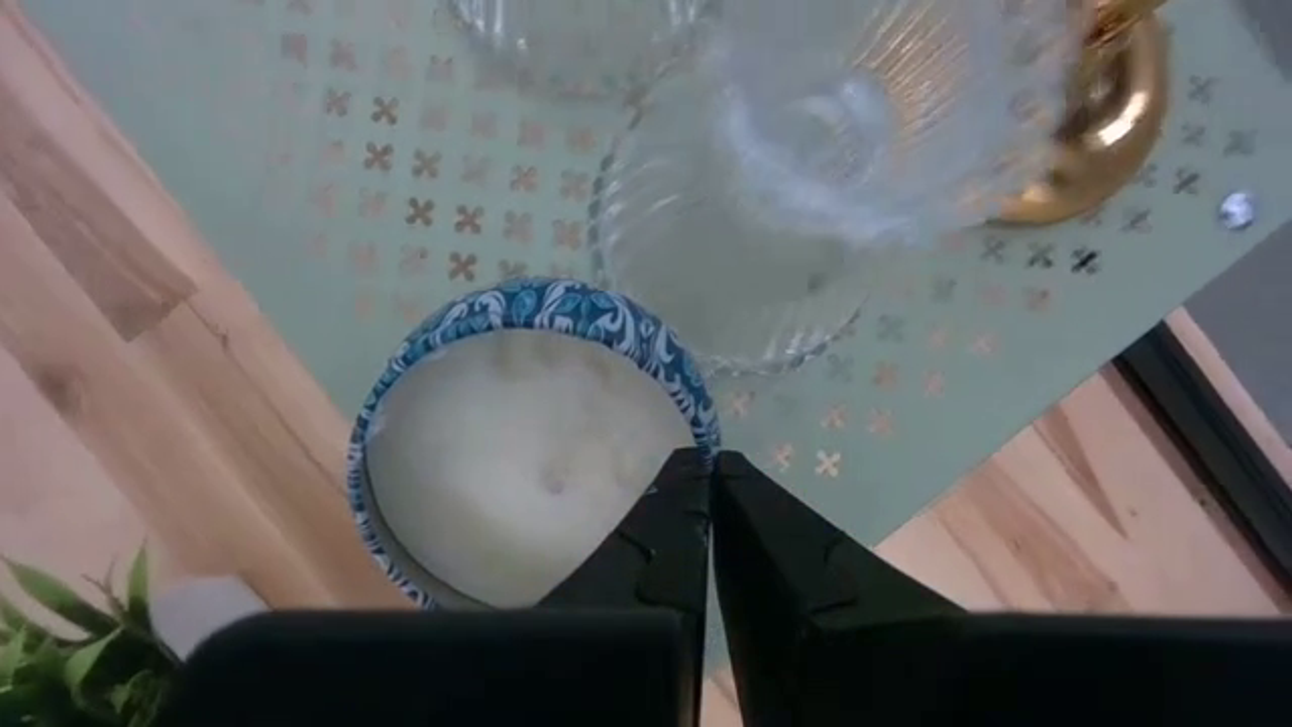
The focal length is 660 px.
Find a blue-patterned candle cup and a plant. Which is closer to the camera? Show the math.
Blue-patterned candle cup: at (535, 402), depth ≈ 10.7 cm
Plant: at (87, 679), depth ≈ 19.7 cm
Comparison: 10.7 < 19.7
Closer to the camera: blue-patterned candle cup
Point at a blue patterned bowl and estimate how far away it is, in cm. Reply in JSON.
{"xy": [535, 303], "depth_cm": 10.2}
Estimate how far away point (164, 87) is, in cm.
14.8
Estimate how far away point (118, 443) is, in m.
0.296
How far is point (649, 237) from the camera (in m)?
0.155
